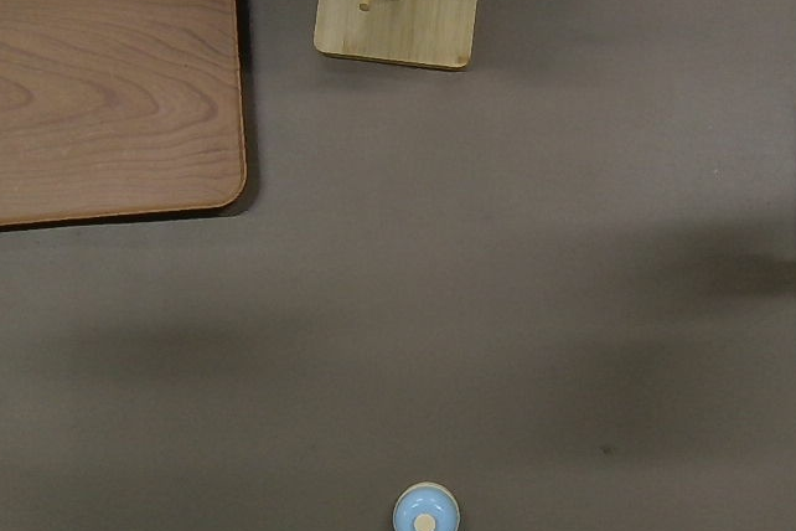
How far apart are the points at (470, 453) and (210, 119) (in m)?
0.422
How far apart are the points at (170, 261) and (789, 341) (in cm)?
62.3
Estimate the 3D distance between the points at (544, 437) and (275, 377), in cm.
27.3
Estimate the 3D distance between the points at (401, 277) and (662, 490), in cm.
33.3
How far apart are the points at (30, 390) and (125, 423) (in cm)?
10.0
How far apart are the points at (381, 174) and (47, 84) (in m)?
0.348
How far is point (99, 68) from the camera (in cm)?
85.9
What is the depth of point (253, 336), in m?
0.847
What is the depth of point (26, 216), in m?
0.845
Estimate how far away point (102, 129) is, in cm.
85.4
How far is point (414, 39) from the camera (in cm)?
86.1
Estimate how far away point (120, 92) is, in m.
0.854
